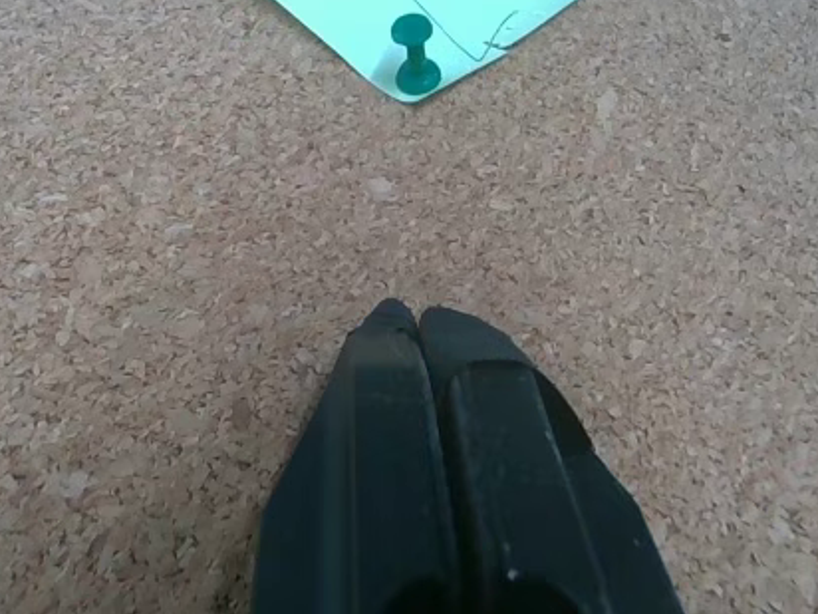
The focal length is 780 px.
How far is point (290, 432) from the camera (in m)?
0.097
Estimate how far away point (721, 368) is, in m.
0.108
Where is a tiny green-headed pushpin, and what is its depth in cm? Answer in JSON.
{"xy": [409, 30], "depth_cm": 12.6}
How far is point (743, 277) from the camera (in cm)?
11.8
